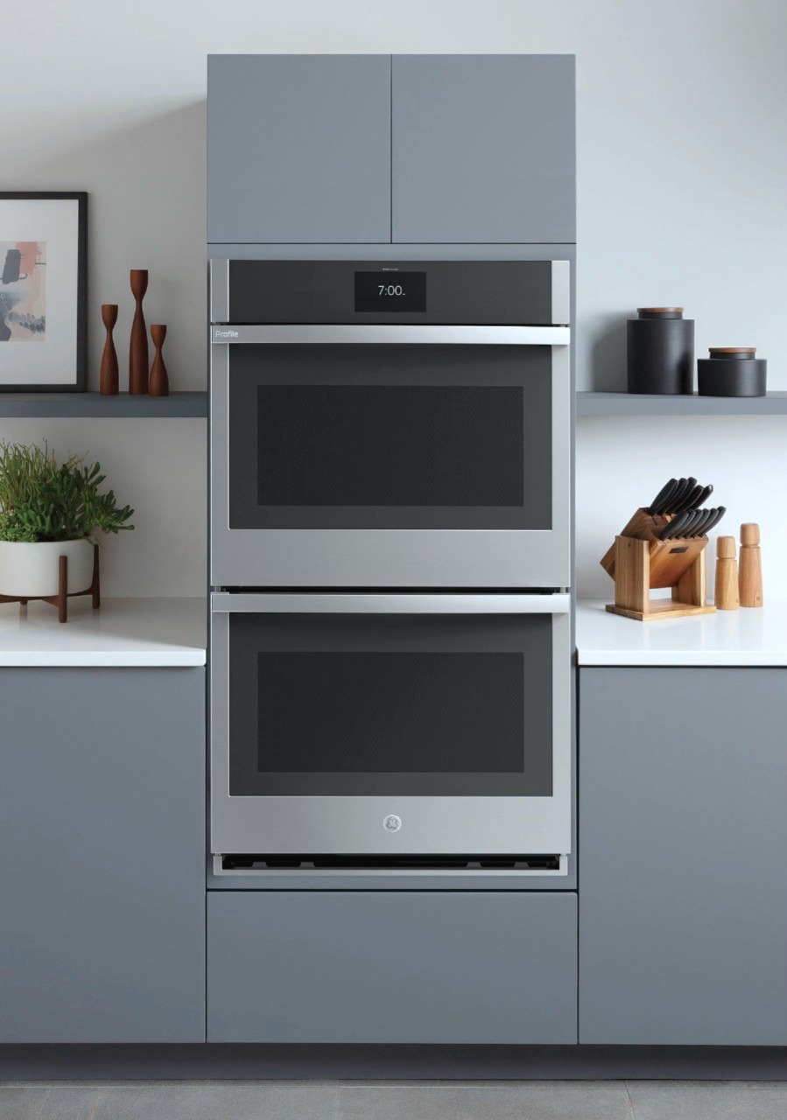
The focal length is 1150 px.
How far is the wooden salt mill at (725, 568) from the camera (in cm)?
263.3
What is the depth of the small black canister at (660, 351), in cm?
258.8
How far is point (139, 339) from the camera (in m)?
2.63
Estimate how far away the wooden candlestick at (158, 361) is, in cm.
260.2
